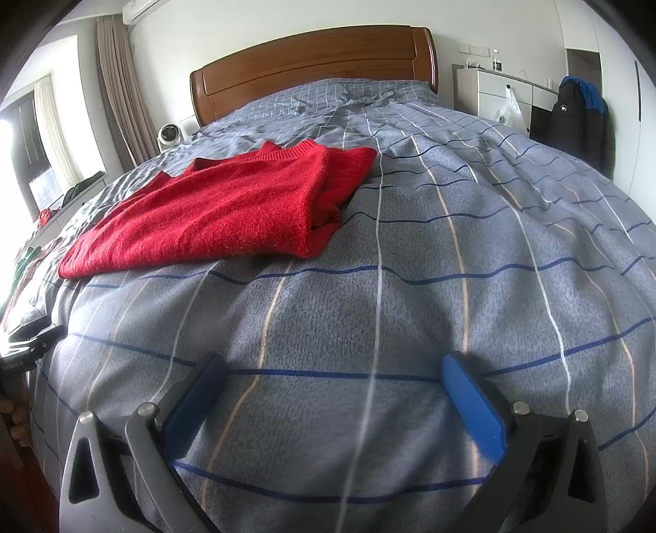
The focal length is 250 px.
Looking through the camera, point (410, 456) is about 0.063 meters away.
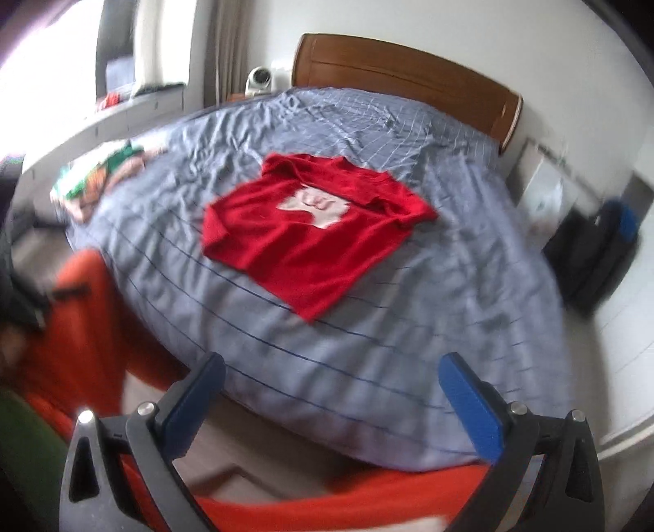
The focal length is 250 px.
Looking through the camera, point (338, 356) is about 0.305 meters away.
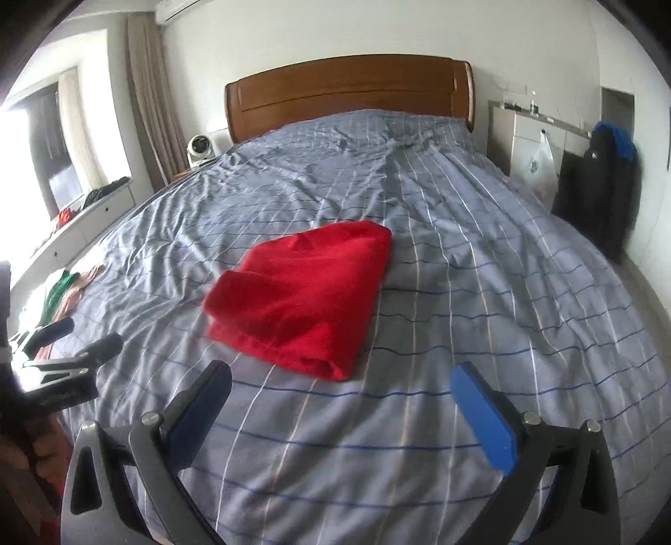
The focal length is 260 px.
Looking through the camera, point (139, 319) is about 0.318 meters away.
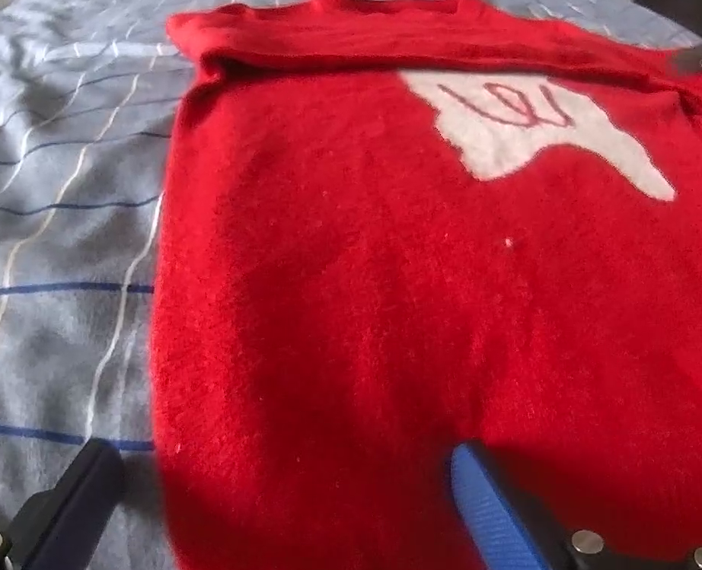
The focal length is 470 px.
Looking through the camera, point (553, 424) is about 0.107 meters away.
